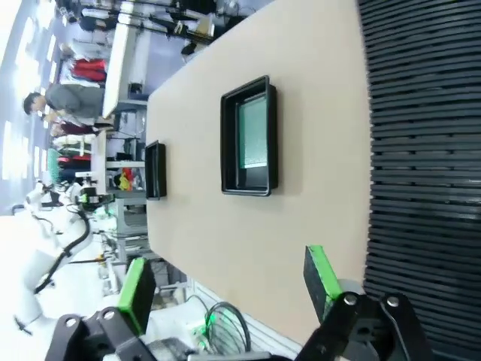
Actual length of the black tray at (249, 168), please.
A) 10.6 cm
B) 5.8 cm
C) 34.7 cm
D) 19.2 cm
D
